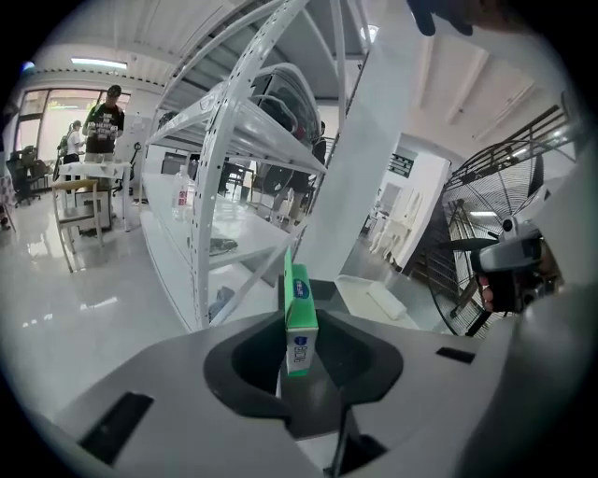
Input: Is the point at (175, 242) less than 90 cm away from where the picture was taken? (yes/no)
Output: Yes.
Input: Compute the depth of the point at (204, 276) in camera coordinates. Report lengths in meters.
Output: The point at (204, 276) sits 0.307 m from the camera.
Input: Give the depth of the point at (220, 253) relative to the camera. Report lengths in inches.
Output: In this image, the depth of the point at (220, 253) is roughly 17.0 in.
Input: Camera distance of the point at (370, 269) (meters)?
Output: The distance between the lens and the point at (370, 269) is 2.018 m.
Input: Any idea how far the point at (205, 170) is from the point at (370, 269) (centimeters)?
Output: The distance from the point at (205, 170) to the point at (370, 269) is 228.9 cm.
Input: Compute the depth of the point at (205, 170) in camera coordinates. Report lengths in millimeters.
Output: Relative to the camera, the point at (205, 170) sits at a depth of 215 mm.
